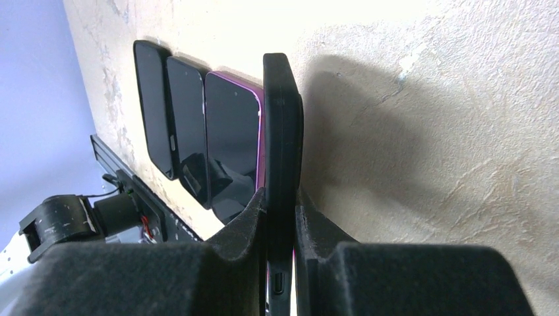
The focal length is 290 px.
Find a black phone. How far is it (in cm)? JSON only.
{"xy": [282, 97], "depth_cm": 9.5}
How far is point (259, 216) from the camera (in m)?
0.101
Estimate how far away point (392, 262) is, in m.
0.033
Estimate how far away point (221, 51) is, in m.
0.219
